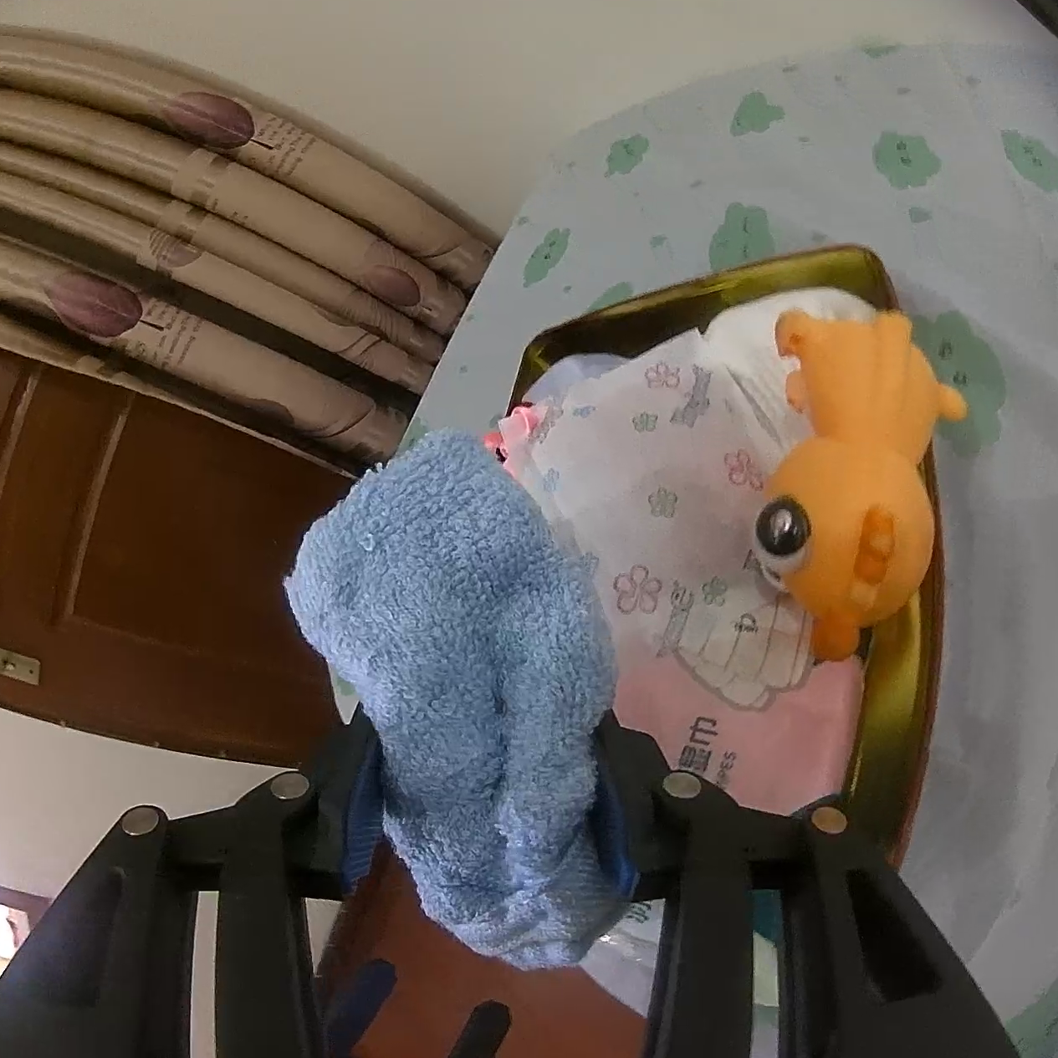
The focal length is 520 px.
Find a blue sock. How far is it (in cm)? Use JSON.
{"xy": [467, 622], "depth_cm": 9.8}
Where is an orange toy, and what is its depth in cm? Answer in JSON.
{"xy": [858, 507], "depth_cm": 8.5}
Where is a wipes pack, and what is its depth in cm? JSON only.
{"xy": [683, 507], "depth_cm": 14.2}
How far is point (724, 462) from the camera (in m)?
0.143
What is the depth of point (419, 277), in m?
0.657
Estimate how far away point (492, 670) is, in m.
0.099
